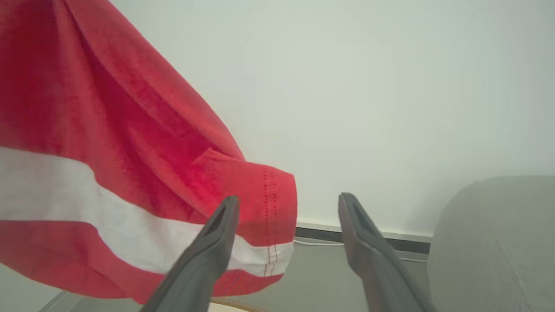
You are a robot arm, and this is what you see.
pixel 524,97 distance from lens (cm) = 46
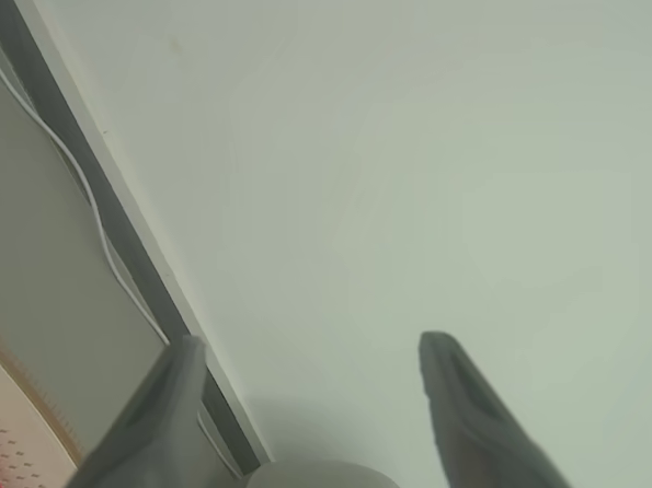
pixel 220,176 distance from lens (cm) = 73
